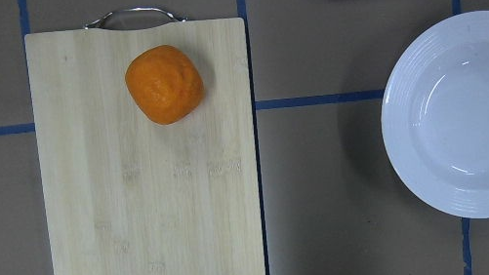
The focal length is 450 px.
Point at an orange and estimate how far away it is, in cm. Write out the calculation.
Location: (163, 84)
Endpoints: (144, 52), (186, 115)
Size in the image = sqrt((186 - 144)^2 + (115 - 52)^2) = 76 px
Real size ≈ 7.1 cm
Distance from the camera = focal length * real size / size in the image = 450 * 7.1 / 76 = 42.0 cm
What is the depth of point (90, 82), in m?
0.50
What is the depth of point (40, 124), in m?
0.50
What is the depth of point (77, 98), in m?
0.50
